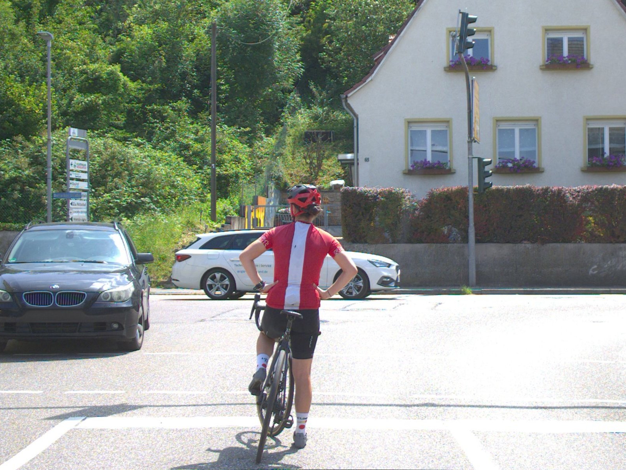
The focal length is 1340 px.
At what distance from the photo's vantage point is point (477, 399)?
11.1 metres

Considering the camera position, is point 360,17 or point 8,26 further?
point 360,17

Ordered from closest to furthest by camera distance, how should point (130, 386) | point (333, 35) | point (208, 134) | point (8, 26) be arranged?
point (130, 386) → point (8, 26) → point (208, 134) → point (333, 35)

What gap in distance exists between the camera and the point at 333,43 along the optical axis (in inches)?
2717

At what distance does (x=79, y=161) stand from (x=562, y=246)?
14234 mm

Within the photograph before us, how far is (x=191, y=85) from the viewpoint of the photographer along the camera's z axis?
191 feet

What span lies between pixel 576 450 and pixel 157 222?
29.1 m

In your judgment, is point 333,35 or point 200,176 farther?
point 333,35

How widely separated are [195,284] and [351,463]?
1883cm

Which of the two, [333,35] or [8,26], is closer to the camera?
[8,26]

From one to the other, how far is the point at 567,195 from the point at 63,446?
84.2 feet

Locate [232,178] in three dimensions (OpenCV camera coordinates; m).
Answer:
(-3.08, -2.15, 51.26)

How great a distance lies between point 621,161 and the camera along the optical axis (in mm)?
38070

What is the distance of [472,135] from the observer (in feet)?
127

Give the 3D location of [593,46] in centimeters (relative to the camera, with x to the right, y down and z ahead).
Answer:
(910, -608, 4337)

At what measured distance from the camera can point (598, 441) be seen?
915cm

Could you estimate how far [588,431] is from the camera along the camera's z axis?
9497mm

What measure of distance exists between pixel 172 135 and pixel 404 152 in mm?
16828

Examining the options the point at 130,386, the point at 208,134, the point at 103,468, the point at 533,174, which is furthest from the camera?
the point at 208,134

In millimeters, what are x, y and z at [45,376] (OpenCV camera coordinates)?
(-2566, 1346, 12893)

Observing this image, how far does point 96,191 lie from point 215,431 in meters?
26.8

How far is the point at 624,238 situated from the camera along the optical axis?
33048 millimetres

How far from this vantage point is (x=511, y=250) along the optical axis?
110 feet
